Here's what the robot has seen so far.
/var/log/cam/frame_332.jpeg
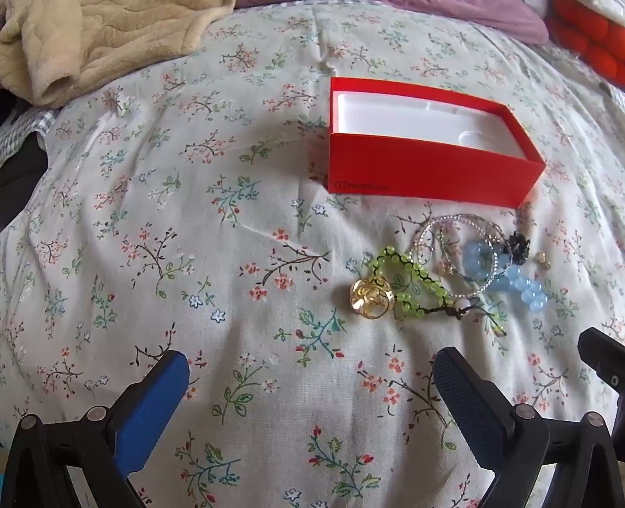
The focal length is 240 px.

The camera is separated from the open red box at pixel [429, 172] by 0.192 m.
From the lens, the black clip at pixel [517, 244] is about 0.186 m away.
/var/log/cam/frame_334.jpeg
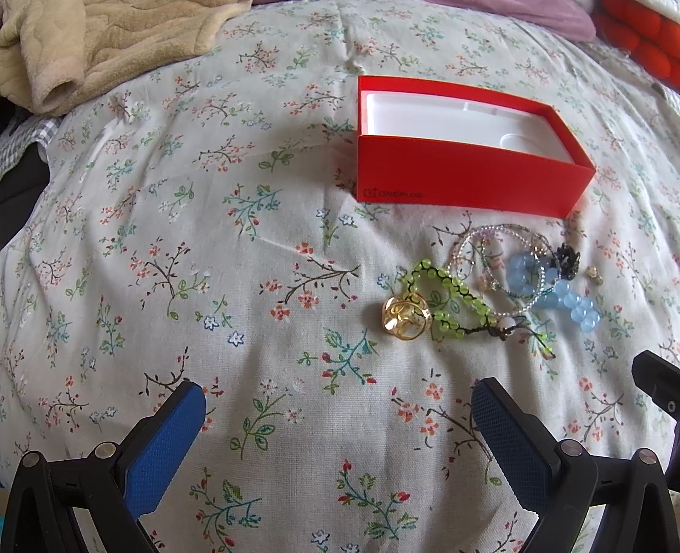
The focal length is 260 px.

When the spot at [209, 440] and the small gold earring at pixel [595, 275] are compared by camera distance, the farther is the small gold earring at pixel [595, 275].
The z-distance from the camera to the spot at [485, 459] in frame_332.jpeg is 0.058 m.
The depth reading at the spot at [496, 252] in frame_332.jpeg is 0.190 m.
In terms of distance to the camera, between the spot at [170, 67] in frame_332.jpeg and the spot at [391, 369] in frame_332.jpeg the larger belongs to the spot at [170, 67] in frame_332.jpeg.
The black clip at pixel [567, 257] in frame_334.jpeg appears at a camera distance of 0.180 m.
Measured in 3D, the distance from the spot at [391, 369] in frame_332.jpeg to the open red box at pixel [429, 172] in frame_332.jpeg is 0.141 m.
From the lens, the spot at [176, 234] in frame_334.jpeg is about 0.213 m away.
